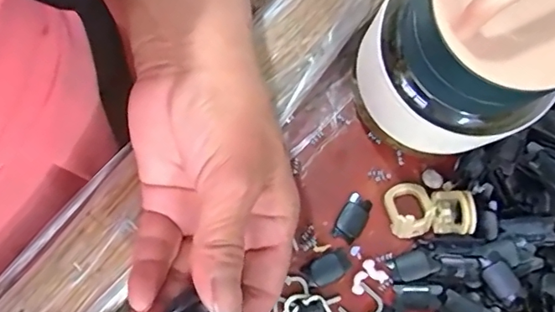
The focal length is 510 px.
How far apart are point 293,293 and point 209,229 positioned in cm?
8.7

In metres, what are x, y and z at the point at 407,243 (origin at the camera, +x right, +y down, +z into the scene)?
(0.066, 0.044, 0.256)

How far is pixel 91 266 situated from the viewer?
23.5cm

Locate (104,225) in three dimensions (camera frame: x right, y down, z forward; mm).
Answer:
(-81, 32, 238)

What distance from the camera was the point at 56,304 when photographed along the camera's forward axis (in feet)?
0.765

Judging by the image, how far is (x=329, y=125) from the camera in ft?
0.868

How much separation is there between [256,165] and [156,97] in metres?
0.051

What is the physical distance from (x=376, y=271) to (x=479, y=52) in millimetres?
131

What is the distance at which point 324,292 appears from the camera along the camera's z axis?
0.251 m

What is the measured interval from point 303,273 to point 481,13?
15.2 centimetres

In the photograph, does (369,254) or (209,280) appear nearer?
(209,280)

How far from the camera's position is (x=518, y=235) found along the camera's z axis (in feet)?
0.798

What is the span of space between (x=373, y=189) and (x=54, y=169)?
165 millimetres

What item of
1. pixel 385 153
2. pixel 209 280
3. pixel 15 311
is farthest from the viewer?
pixel 385 153

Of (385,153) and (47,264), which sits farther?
(385,153)

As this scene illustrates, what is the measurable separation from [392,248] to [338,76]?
93mm

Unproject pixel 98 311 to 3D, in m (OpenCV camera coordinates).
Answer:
(-0.083, 0.072, 0.235)

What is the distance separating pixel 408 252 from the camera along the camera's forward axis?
0.833 feet

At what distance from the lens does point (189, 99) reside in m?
0.187

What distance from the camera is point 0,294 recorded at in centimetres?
23.5

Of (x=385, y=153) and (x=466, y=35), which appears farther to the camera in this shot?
(x=385, y=153)

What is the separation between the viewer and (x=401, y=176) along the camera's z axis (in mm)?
262

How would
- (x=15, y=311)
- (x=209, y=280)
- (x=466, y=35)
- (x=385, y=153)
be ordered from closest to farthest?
(x=466, y=35)
(x=209, y=280)
(x=15, y=311)
(x=385, y=153)
